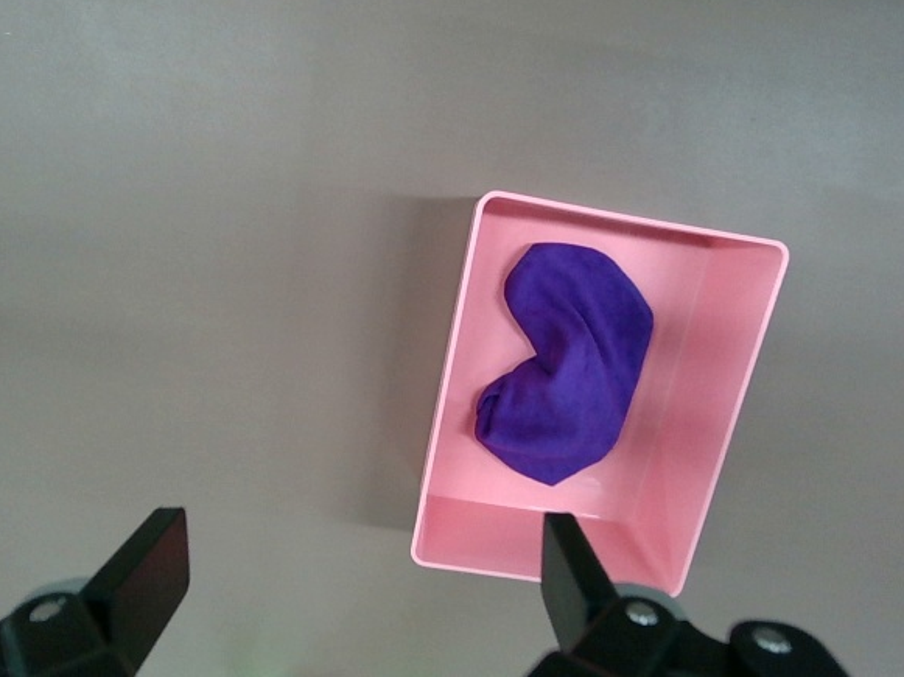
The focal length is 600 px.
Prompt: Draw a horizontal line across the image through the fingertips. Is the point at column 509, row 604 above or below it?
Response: below

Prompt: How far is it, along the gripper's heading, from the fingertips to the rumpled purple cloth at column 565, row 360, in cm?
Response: 37.0 centimetres

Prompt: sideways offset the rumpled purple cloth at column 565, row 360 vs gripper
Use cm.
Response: 15.1 centimetres right

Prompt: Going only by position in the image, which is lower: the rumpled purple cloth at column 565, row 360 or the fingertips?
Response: the fingertips

